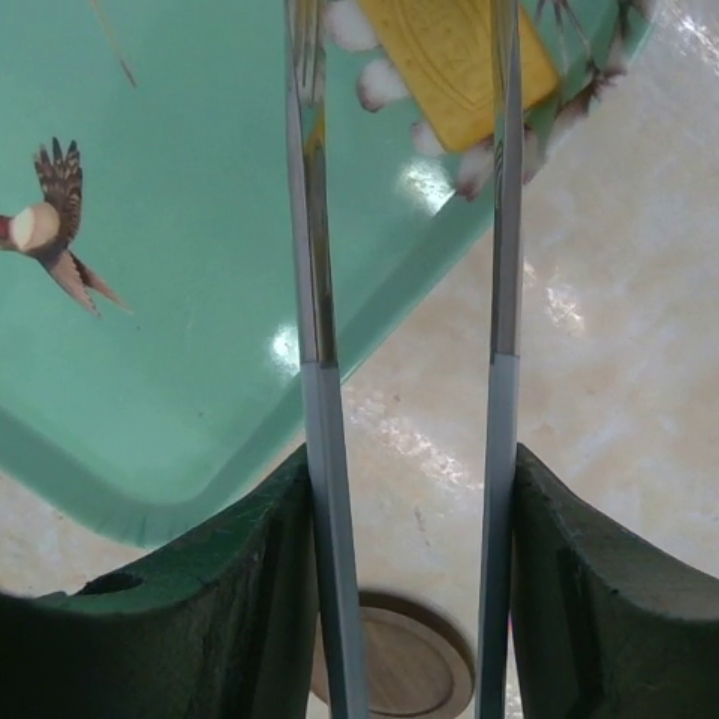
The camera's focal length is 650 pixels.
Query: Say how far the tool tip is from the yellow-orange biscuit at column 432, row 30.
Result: About 0.108 metres.
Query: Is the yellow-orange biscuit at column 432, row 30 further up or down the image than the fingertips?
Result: Up.
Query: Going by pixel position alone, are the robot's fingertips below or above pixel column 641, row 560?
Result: Above.
